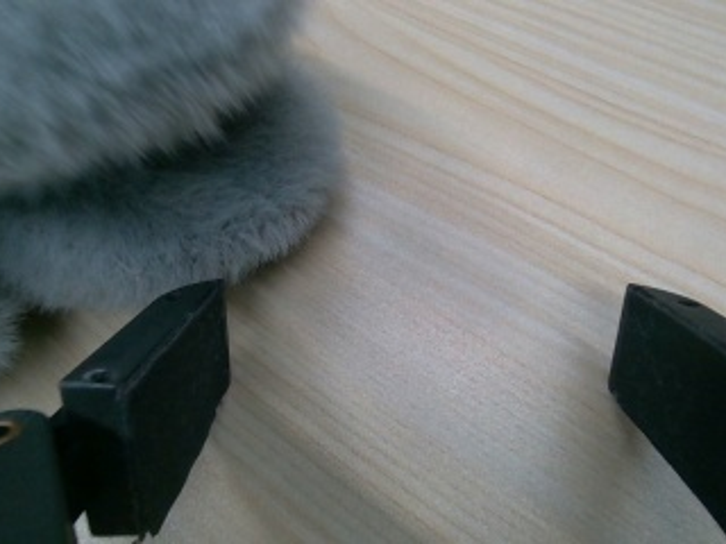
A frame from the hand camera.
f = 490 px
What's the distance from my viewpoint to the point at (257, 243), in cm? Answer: approx. 9.8 cm
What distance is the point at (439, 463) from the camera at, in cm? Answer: approx. 9.8 cm
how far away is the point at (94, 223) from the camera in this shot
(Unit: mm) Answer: approx. 92 mm
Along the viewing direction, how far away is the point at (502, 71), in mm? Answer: approx. 151 mm
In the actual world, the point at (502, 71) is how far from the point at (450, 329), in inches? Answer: approx. 3.5 in
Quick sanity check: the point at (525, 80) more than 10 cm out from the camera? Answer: yes
